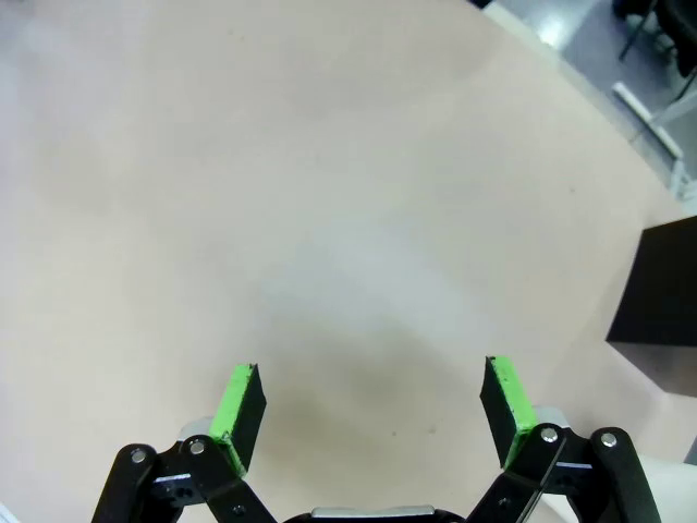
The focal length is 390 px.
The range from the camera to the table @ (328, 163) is 26 centimetres.
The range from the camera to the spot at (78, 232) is 23 centimetres.
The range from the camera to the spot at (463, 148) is 27 centimetres.
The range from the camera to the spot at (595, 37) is 129 centimetres.
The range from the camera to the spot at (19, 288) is 22 centimetres.
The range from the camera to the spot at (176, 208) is 24 centimetres.
